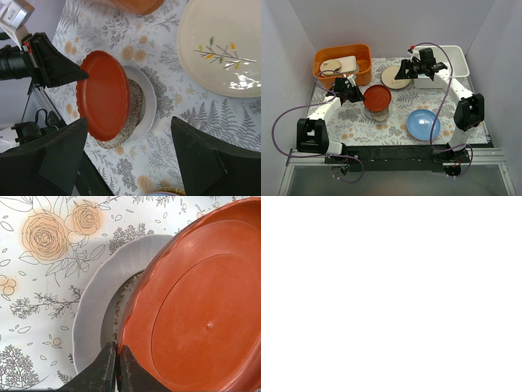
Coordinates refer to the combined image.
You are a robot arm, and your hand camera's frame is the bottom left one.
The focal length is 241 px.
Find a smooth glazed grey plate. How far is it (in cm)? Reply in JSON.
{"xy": [91, 309], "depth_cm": 19.7}
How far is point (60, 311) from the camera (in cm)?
22.0
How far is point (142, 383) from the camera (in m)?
0.08
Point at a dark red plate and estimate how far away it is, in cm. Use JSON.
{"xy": [216, 293], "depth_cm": 16.9}
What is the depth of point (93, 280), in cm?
19.1
